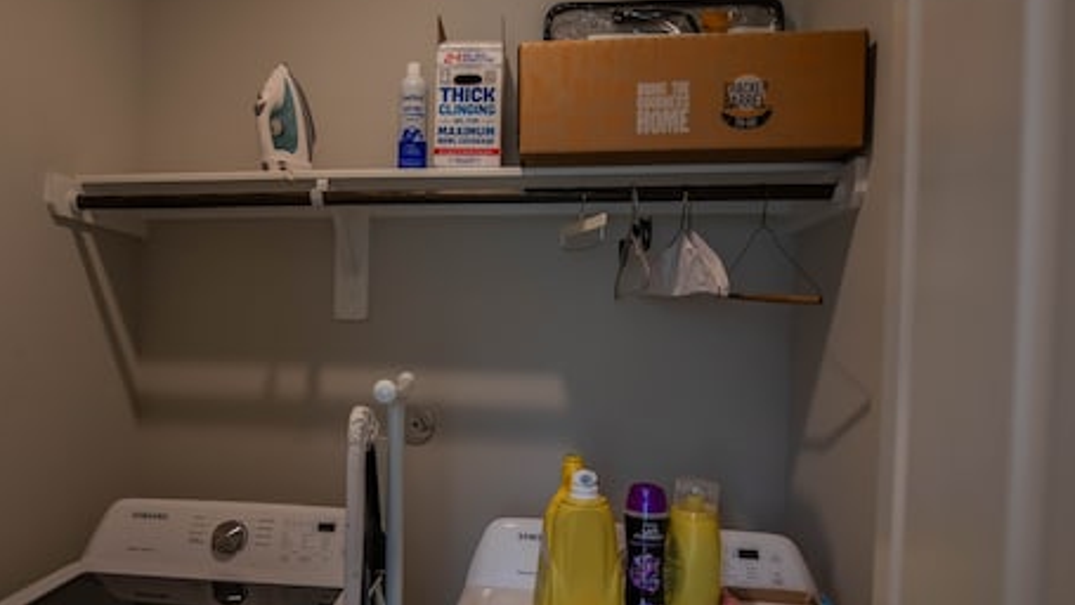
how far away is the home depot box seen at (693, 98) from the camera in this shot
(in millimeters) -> 1055
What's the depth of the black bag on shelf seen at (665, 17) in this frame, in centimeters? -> 133
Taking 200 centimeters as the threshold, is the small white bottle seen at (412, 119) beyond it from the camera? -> Nope
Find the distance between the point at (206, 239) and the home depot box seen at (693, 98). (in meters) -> 0.97
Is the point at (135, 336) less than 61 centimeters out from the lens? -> Nope
